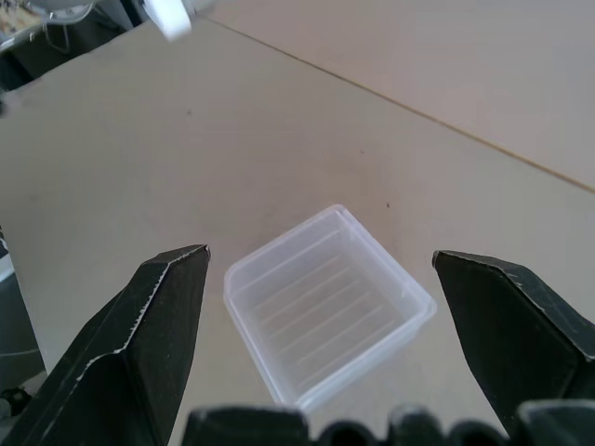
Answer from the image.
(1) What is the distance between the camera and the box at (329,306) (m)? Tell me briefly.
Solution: Measured from the camera, the box at (329,306) is 0.258 m away.
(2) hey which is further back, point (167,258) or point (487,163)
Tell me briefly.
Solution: Of point (167,258) and point (487,163), the one with the larger depth is point (487,163).
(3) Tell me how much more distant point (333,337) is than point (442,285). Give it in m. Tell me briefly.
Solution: How much farther point (333,337) is than point (442,285) from the camera: 0.143 m.
